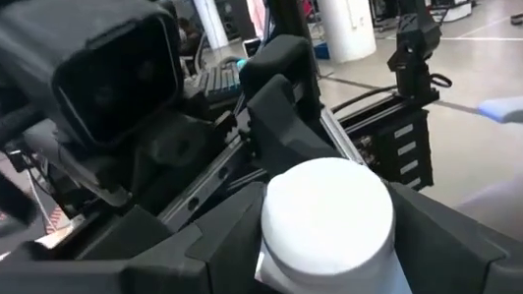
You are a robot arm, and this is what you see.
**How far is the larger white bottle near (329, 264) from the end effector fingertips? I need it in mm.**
29 mm

